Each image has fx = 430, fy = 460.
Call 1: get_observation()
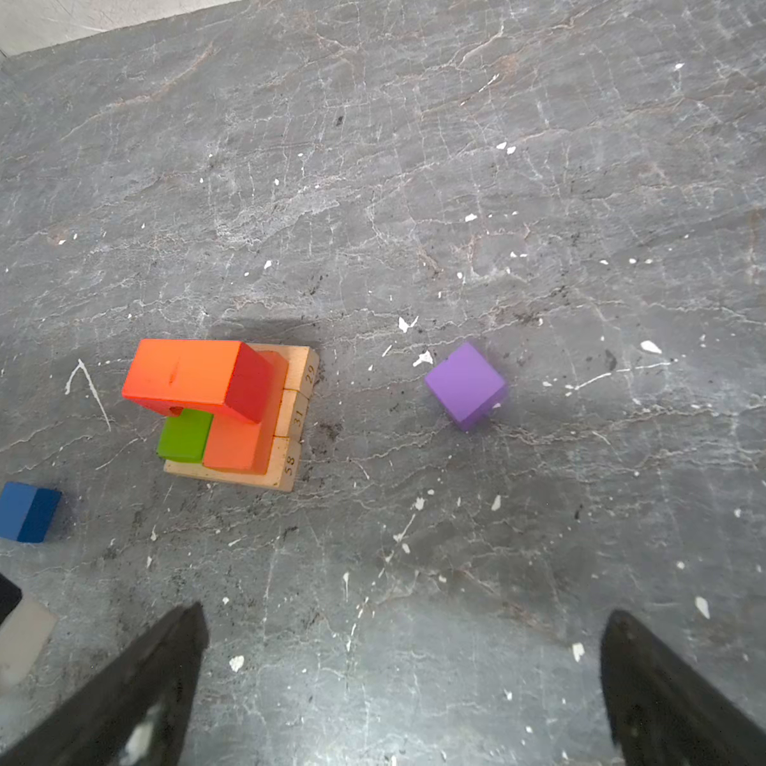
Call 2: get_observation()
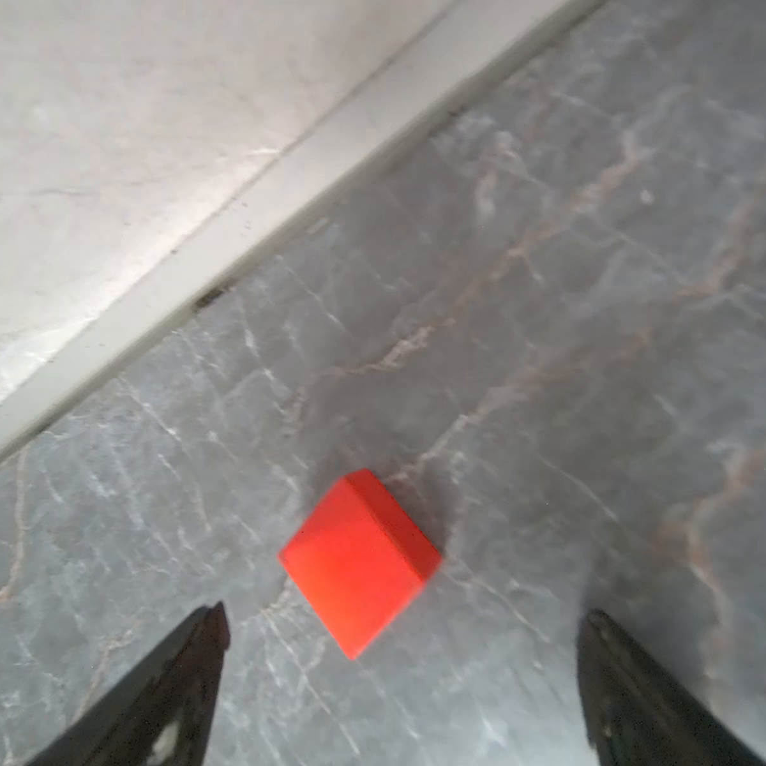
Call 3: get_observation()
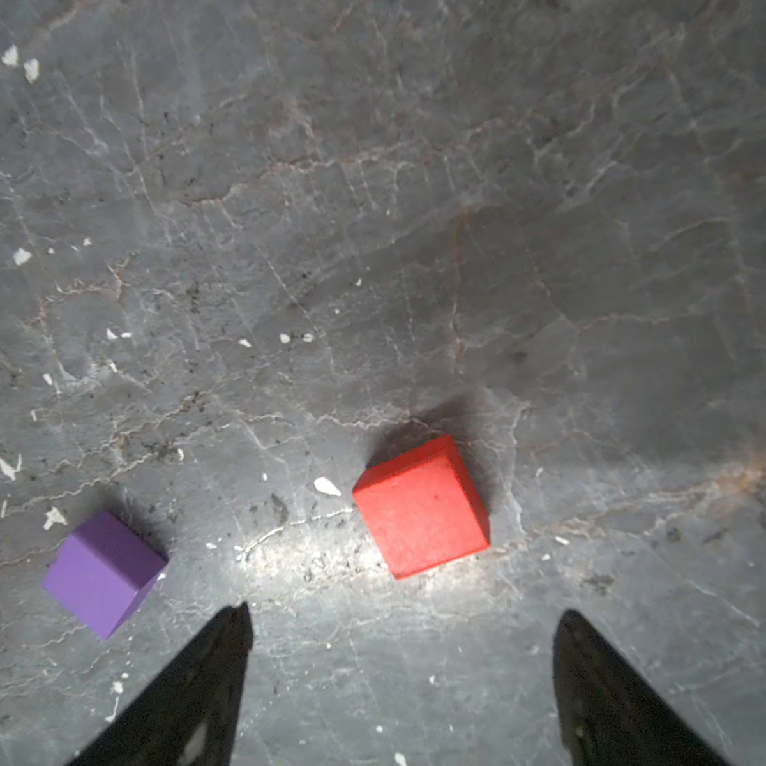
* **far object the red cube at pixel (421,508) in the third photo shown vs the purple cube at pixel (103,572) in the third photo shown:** purple cube
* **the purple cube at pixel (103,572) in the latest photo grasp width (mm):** 32
